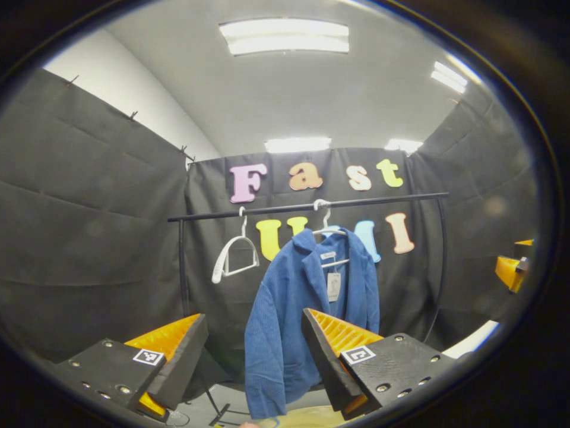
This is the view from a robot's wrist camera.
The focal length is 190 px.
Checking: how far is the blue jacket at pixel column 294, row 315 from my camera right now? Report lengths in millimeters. 378 mm
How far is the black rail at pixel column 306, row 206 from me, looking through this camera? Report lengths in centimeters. 56 cm
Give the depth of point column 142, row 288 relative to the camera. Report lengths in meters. 0.74 m
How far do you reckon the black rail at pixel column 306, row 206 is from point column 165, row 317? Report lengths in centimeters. 108 cm
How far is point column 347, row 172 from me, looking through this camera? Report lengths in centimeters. 130 cm
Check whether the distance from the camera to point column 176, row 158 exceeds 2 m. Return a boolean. false
